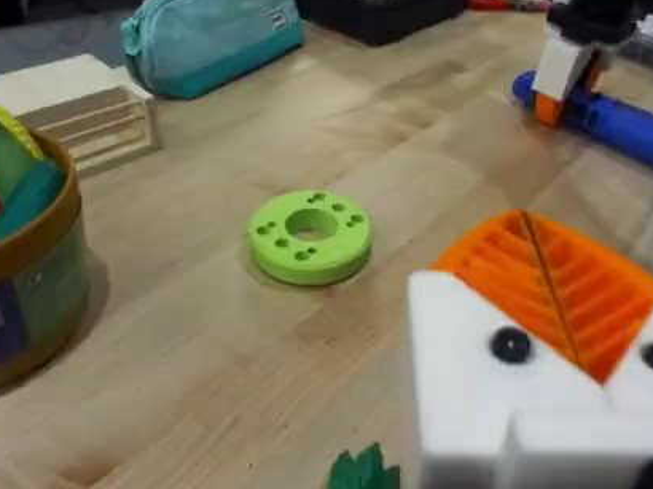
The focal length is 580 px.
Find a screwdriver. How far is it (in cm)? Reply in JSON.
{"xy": [650, 137], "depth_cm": 54.1}
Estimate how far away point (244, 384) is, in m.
0.33
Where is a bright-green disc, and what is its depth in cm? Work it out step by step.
Location: (311, 233)
Endpoints: (247, 238), (370, 238)
Apparent span = 370 - 247 = 123 px
Physical span: about 8.5 cm
Distance = focal length * physical span / apparent span = 580 * 8.5 / 123 = 40.1 cm
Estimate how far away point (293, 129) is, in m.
0.56
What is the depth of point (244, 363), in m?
0.34
